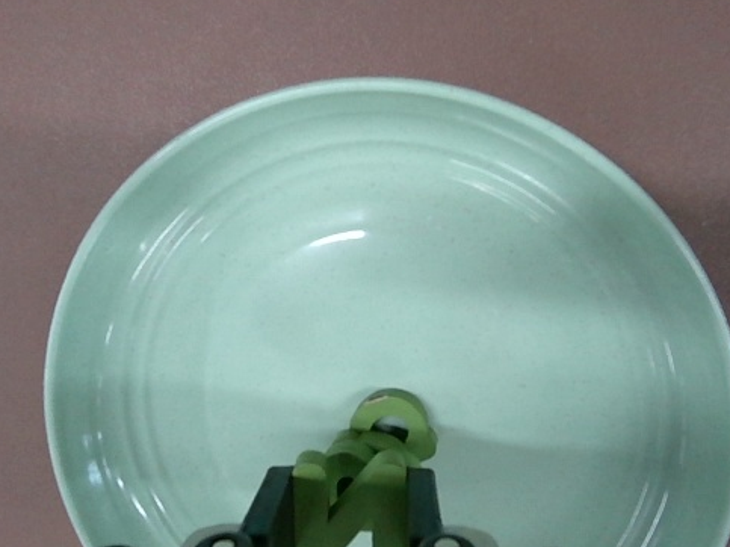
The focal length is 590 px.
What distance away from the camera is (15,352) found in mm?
210

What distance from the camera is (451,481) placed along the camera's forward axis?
184 millimetres

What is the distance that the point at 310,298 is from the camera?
0.604 ft

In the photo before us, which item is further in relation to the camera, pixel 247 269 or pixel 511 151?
pixel 247 269

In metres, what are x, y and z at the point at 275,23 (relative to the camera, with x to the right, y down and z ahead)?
(-0.026, -0.075, 0.179)

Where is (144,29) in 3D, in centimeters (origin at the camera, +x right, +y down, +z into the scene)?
(-6.8, -7.5, 18.6)

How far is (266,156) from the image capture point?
0.172 m

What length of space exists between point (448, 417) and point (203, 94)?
0.415 feet

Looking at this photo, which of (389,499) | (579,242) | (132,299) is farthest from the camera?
(132,299)

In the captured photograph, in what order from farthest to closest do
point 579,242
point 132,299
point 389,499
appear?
point 132,299, point 579,242, point 389,499

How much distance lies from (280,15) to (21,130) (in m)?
0.095

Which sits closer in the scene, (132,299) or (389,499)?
(389,499)

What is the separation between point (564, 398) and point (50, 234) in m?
0.177

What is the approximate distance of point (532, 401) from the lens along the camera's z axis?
0.176 meters

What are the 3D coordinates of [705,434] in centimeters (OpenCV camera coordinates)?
(9.2, 4.4, 15.2)

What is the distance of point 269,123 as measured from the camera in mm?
162

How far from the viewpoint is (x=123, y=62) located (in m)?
0.189

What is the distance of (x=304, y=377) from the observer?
0.188 metres

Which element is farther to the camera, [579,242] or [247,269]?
[247,269]

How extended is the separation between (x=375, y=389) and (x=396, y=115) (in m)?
0.083

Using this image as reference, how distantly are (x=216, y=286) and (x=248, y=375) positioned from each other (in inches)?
1.21

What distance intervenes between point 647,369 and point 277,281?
11.4cm

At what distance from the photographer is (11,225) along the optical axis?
204mm
